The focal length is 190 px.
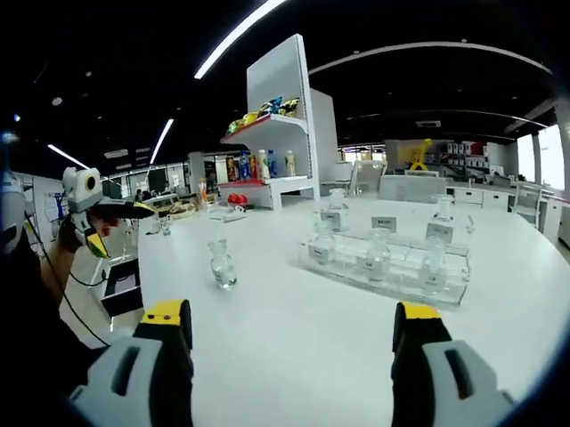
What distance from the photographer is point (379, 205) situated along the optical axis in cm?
95.4

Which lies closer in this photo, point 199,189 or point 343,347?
point 343,347

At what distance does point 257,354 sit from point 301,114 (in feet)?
4.195

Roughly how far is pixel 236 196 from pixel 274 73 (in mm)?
1068

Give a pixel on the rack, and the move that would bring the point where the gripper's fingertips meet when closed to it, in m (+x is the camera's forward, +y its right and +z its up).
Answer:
[387,258], offset (0.154, 0.149, -0.019)

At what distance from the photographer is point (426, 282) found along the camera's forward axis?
22.8cm

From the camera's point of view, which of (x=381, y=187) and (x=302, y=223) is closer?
(x=302, y=223)

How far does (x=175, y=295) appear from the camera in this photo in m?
0.290

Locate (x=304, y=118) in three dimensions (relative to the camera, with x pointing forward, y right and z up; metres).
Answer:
(1.134, 0.075, 0.636)

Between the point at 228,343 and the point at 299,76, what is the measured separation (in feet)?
4.708

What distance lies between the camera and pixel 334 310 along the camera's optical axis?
252 millimetres

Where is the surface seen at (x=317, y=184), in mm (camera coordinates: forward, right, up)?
(1256, 167, 202)

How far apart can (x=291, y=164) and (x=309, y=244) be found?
2.948 ft

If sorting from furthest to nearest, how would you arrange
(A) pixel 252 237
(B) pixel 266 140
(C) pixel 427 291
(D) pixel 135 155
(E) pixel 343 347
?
1. (D) pixel 135 155
2. (B) pixel 266 140
3. (A) pixel 252 237
4. (C) pixel 427 291
5. (E) pixel 343 347

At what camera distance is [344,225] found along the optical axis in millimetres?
382

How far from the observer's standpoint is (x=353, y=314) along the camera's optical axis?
0.236 meters

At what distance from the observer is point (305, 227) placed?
0.681m

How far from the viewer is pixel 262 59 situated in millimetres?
1262
